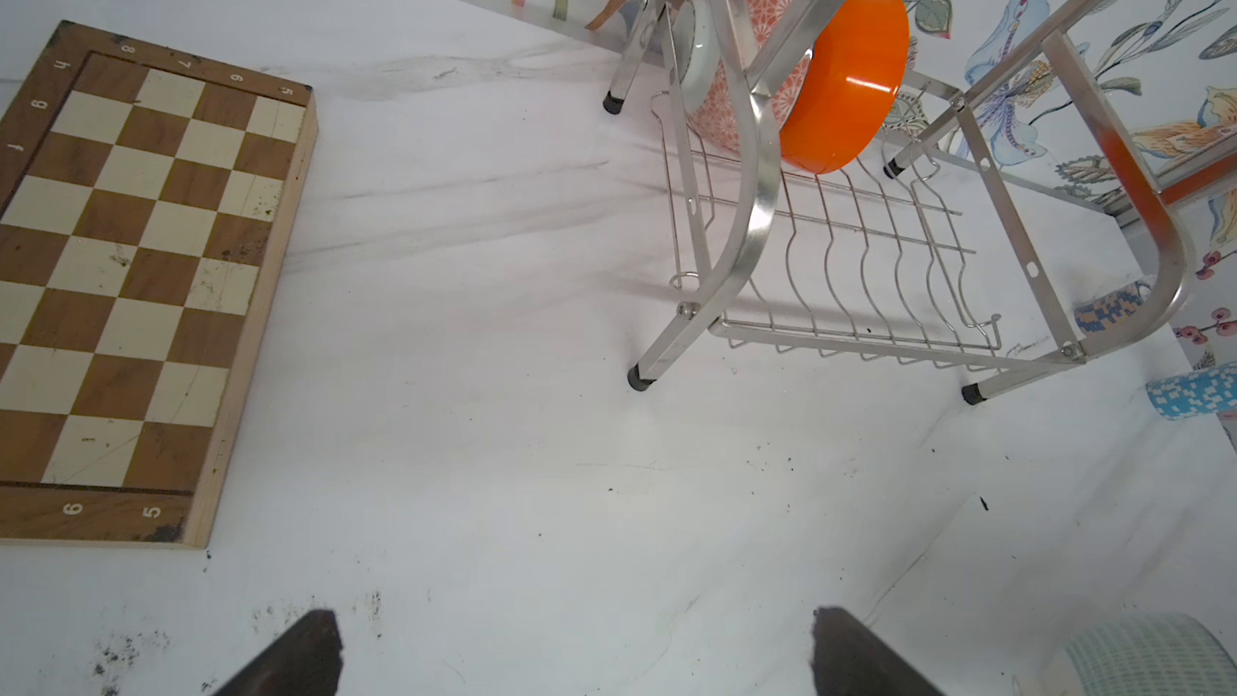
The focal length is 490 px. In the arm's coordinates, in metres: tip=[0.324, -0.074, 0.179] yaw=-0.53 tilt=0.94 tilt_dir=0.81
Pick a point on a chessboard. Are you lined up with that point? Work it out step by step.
Chessboard: pixel (78, 310)
Going straight down, the gripper lands at: (475, 620)
Error right in the image ~ -0.182 m
Error up in the image ~ 0.113 m
Image right, in the arm's axes = (cos(yaw), sin(yaw)) = (cos(-0.53), sin(-0.53)) = (0.863, -0.506)
Image up, in the arm's axes = (-sin(yaw), cos(yaw)) = (0.506, 0.863)
Move = error right * image right + error up * image up = -0.182 * (0.863, -0.506) + 0.113 * (0.506, 0.863) = (-0.100, 0.190) m
Goal = tip + move = (0.324, -0.074) + (-0.100, 0.190) = (0.224, 0.116) m
Distance to move = sqrt((-0.100)**2 + 0.190**2) = 0.215 m
Lined up (within 0.02 m)? 0.215 >= 0.02, so no
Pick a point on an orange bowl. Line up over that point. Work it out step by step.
Orange bowl: pixel (849, 92)
Going straight down, the gripper lands at: (475, 620)
Error right in the image ~ 0.189 m
Error up in the image ~ 0.272 m
Image right, in the arm's axes = (cos(yaw), sin(yaw)) = (cos(-0.53), sin(-0.53)) = (0.863, -0.506)
Image up, in the arm's axes = (-sin(yaw), cos(yaw)) = (0.506, 0.863)
Move = error right * image right + error up * image up = 0.189 * (0.863, -0.506) + 0.272 * (0.506, 0.863) = (0.301, 0.139) m
Goal = tip + move = (0.324, -0.074) + (0.301, 0.139) = (0.625, 0.065) m
Distance to move = sqrt(0.301**2 + 0.139**2) = 0.332 m
Lined up to begin with (within 0.02 m)? 0.332 >= 0.02, so no
